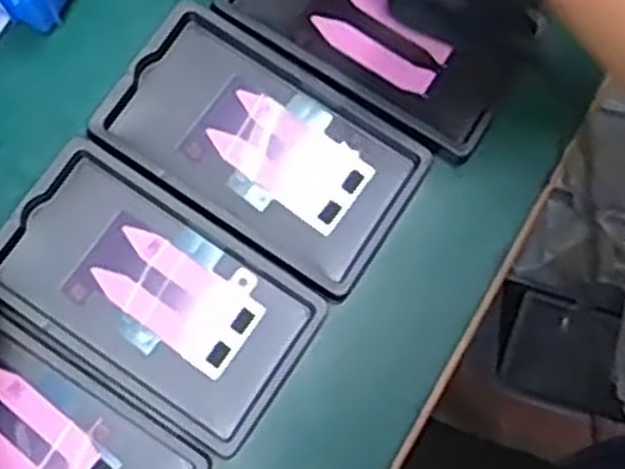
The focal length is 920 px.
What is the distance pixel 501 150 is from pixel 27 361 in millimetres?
268

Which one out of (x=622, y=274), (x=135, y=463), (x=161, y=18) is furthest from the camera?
(x=622, y=274)

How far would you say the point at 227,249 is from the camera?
1.534ft

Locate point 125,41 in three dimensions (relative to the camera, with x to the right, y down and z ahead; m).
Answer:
(-0.102, -0.106, 0.493)

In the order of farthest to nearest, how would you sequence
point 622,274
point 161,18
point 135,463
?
point 622,274, point 161,18, point 135,463

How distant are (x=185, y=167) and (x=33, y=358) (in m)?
0.12

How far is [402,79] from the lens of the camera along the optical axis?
0.50 metres

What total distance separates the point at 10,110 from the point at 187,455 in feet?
0.67

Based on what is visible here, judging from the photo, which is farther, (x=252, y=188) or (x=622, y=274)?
(x=622, y=274)

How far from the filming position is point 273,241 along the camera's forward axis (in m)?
0.47

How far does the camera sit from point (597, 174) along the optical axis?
0.85 metres

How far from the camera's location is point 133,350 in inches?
18.07

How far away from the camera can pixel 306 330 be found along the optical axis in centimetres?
46.4

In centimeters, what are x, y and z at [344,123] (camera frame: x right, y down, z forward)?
(1.7, -5.8, 48.2)

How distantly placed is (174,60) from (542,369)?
539mm

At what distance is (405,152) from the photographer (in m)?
0.48

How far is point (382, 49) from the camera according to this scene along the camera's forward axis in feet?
1.63

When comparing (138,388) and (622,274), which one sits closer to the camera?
(138,388)

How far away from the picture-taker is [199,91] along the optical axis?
19.23 inches

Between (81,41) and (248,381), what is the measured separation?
204 millimetres

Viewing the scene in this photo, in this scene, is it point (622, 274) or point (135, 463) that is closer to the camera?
point (135, 463)

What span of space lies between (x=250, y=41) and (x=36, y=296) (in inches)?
6.87

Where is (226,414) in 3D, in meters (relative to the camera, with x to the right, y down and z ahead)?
(-0.043, 0.090, 0.456)
